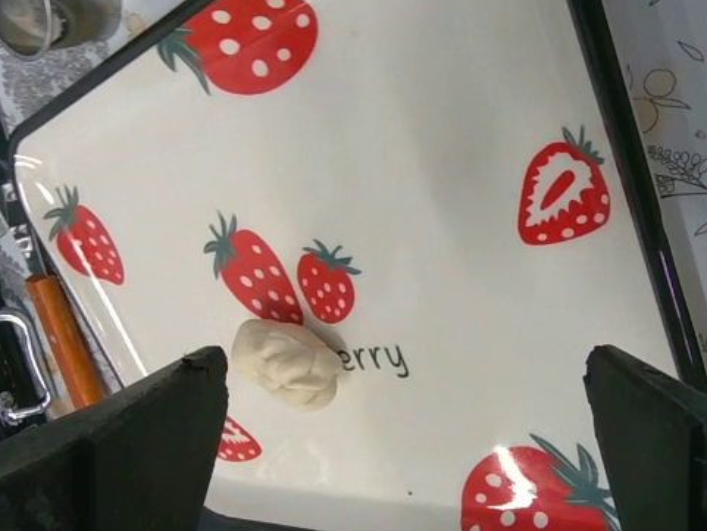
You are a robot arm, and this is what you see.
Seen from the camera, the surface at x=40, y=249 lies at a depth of 441 mm.
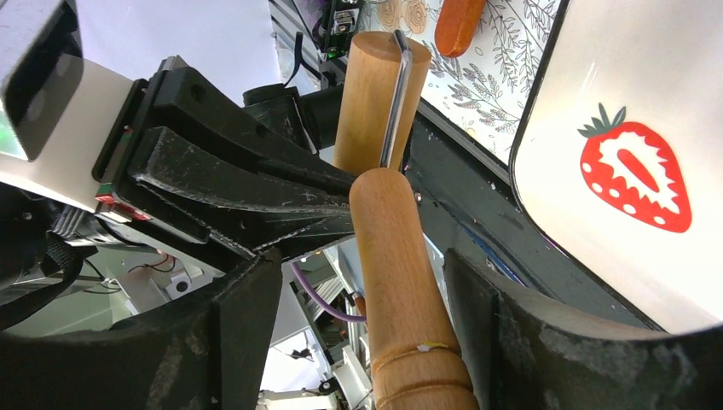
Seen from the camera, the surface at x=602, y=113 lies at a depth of 183 mm.
